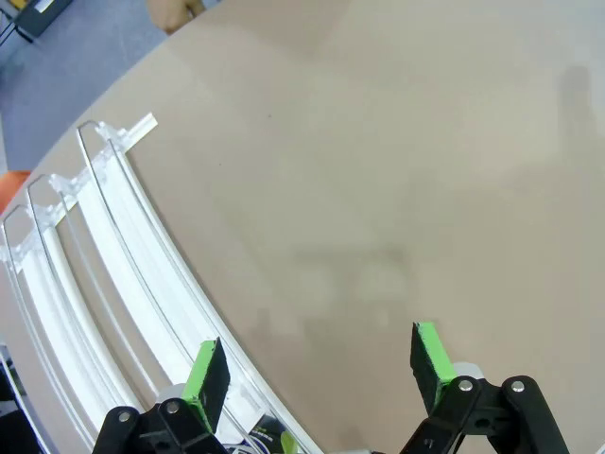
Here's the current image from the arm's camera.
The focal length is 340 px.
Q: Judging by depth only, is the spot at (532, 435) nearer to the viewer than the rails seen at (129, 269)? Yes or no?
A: Yes
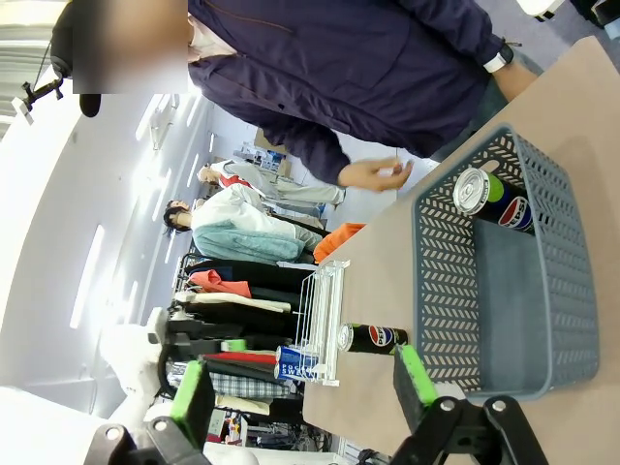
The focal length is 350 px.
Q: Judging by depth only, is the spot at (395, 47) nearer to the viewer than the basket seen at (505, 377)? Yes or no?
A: No
